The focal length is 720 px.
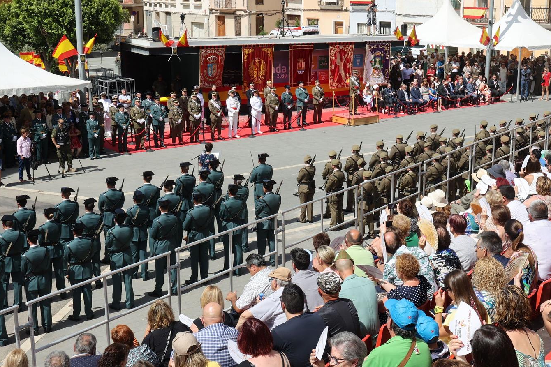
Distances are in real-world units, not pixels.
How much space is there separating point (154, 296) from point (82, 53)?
12.7 meters

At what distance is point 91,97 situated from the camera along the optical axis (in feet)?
74.3

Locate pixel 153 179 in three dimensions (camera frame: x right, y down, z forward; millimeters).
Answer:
(-2830, -94, 17009)

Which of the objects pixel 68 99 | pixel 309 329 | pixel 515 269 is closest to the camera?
pixel 309 329

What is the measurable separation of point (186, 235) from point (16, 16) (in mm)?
30757

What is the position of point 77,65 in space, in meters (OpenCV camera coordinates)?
(-10.11, -6.00, 37.64)

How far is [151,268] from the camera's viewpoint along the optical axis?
39.3 feet

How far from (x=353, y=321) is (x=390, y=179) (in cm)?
735

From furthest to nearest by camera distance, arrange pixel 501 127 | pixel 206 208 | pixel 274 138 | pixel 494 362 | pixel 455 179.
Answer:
pixel 274 138 > pixel 501 127 > pixel 455 179 > pixel 206 208 > pixel 494 362

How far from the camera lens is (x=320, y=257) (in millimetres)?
7276

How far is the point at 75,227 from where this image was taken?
34.1 feet

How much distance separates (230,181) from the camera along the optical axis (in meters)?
17.0

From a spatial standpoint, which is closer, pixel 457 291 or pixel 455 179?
pixel 457 291

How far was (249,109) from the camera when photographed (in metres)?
25.4

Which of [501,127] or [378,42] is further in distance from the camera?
[378,42]

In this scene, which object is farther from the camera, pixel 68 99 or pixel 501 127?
pixel 68 99

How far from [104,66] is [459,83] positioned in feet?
97.4

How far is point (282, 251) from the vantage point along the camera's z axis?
9.99 metres

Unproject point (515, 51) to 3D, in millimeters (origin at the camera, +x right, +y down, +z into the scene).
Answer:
(12384, -6811, 36592)

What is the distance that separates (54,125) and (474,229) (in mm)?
12499

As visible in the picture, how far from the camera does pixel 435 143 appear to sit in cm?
1524

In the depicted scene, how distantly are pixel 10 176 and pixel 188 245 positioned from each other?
35.7ft

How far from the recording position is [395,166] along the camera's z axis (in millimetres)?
14152
